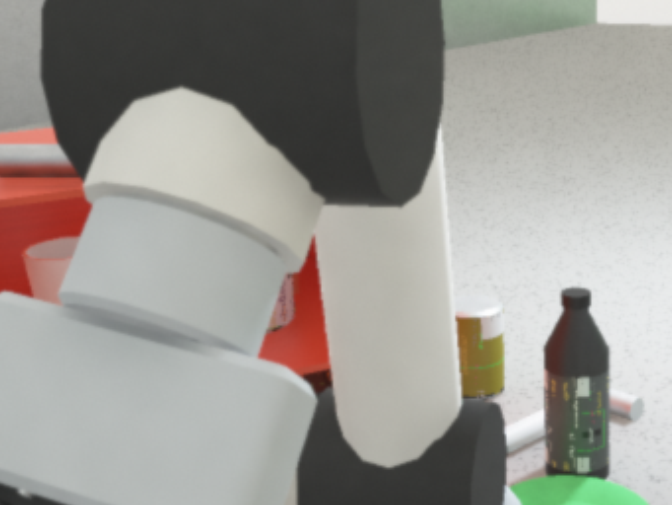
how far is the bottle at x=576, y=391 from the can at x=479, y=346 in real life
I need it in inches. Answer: 9.2 inches
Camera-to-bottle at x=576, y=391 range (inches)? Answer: 45.0 inches
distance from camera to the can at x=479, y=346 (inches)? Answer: 53.8 inches
